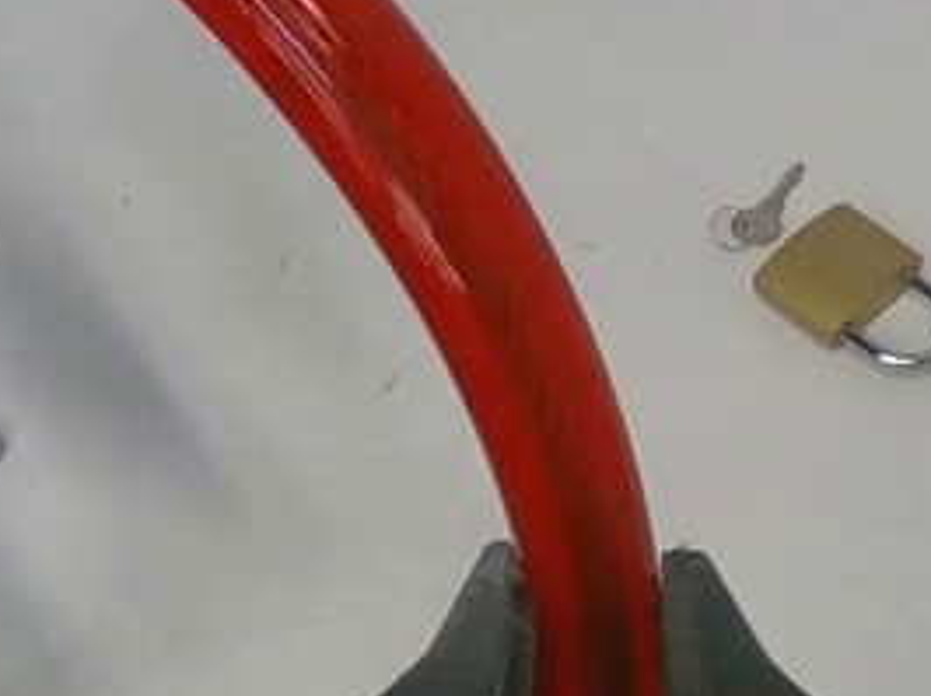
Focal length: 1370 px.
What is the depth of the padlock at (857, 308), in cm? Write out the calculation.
Physical size ≈ 4.8 cm
Endpoints: (831, 349), (903, 241)
Size in the image = √((903 - 831)² + (349 - 241)²) = 130 px
Depth = focal length · physical size / size in the image = 1370 · 4.8 / 130 = 50.6 cm
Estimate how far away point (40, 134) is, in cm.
61.3
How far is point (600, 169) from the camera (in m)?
0.550
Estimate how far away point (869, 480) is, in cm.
45.5
